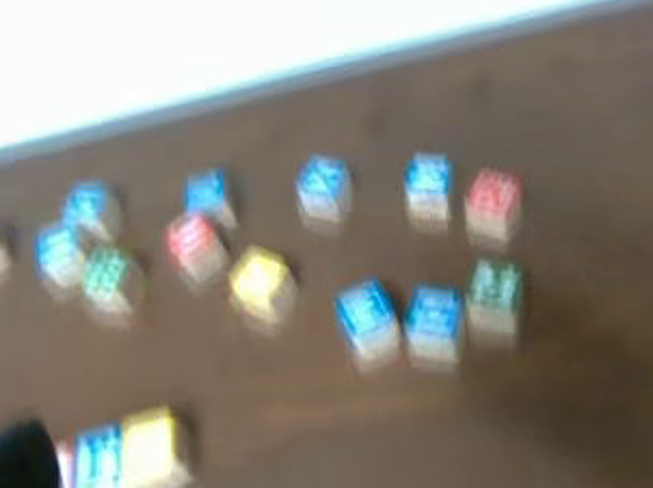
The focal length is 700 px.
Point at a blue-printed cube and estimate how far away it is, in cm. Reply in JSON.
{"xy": [368, 320], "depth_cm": 43.4}
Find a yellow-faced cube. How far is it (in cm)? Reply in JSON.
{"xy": [262, 288], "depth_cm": 46.5}
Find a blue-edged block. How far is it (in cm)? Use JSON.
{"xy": [100, 441], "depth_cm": 41.4}
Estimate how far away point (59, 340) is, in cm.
50.6
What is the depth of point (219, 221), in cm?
53.8
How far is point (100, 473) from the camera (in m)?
0.401
